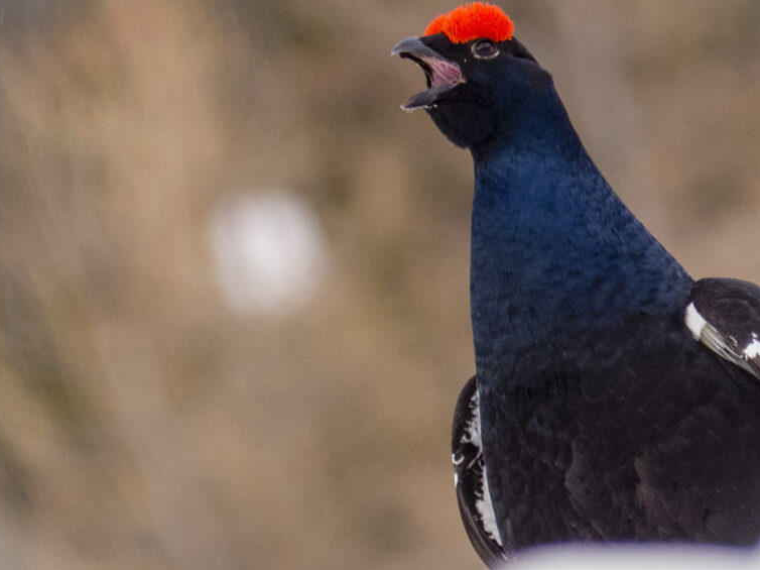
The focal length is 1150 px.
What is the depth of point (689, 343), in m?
0.533
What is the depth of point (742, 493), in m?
0.528
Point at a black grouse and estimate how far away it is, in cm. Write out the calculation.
Pixel: (610, 339)
Edges: (422, 38), (741, 544)
Apparent size = sqrt((741 - 422)^2 + (544 - 38)^2) = 598 px
Real size ≈ 28.0 cm
Distance = focal length * real size / apparent size = 1150 * 28.0 / 598 = 53.8 cm
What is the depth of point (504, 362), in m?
0.543
